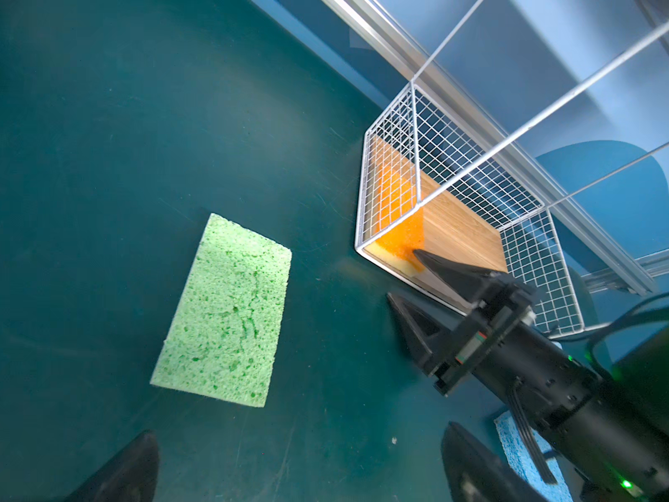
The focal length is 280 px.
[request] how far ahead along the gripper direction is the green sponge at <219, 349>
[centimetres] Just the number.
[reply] 7.6
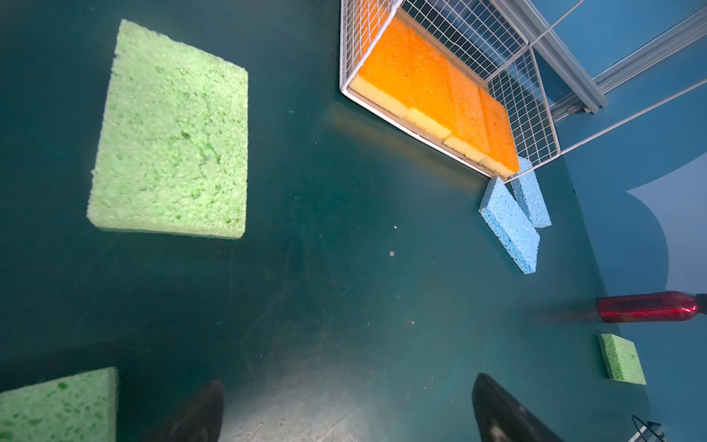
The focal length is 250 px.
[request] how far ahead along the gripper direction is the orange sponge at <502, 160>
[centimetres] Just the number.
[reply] 28.1
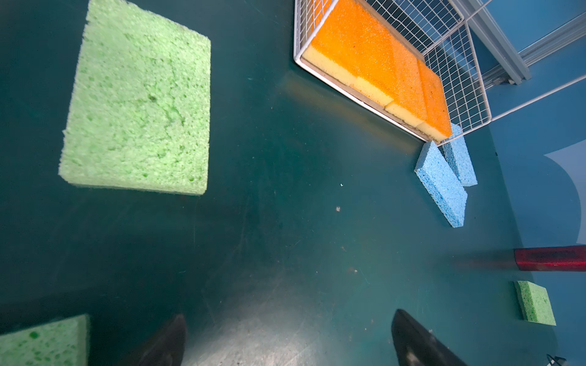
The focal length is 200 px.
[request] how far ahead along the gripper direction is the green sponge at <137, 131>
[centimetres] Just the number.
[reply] 6.3
